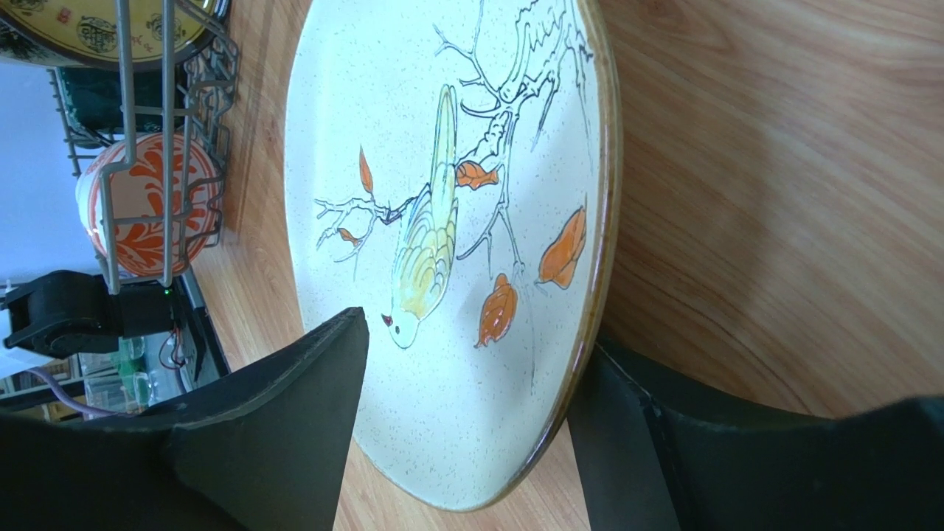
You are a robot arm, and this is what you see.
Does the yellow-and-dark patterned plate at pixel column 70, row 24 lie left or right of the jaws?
left
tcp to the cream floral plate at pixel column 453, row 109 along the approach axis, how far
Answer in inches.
2.4 in
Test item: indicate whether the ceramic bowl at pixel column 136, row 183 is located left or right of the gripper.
left
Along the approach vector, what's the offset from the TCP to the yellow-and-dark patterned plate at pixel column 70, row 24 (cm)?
25.2 cm
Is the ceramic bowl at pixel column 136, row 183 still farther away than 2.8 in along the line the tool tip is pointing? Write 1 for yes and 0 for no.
1
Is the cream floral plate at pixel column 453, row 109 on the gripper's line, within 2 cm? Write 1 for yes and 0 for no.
0
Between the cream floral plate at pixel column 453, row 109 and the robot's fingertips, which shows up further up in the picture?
the cream floral plate at pixel column 453, row 109
